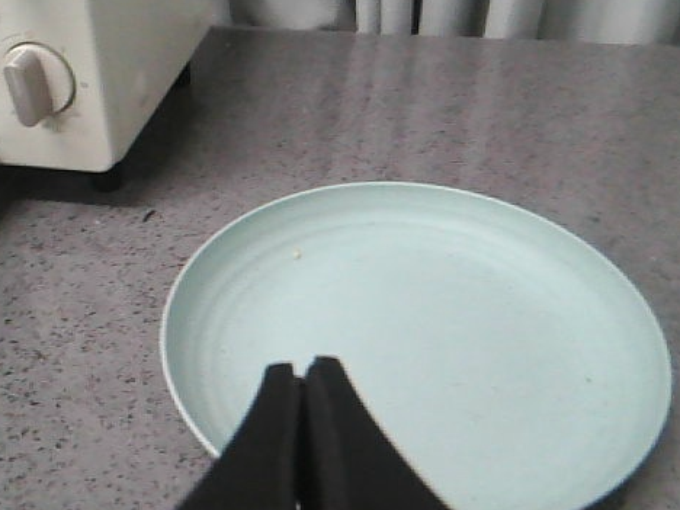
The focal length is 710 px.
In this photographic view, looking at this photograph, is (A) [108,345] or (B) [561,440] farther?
(A) [108,345]

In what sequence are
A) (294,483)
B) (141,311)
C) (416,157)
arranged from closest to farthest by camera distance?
1. (294,483)
2. (141,311)
3. (416,157)

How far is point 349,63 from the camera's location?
56.2 centimetres

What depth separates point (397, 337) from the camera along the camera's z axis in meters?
0.32

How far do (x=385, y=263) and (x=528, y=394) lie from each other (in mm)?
96

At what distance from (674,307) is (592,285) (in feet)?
0.16

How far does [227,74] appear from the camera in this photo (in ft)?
1.77

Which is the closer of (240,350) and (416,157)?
(240,350)

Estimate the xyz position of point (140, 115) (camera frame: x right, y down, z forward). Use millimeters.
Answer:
(-112, -78, 392)

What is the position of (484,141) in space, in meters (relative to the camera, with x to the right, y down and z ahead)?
(0.094, -0.074, 0.466)

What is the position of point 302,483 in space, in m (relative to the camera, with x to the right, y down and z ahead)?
(-0.005, 0.028, 0.089)

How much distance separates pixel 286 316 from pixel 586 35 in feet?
1.47

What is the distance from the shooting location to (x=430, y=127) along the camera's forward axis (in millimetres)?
481

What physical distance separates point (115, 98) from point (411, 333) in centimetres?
19.0

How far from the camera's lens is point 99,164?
367 millimetres

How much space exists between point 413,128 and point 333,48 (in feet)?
0.48

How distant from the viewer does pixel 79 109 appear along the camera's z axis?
34.7 cm

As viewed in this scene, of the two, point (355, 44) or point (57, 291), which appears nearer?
point (57, 291)

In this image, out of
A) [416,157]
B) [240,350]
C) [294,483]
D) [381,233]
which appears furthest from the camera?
[416,157]

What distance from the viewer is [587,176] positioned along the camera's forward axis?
17.11 inches

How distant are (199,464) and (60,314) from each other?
108mm

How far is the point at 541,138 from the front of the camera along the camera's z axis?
470 millimetres

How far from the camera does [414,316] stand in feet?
1.07
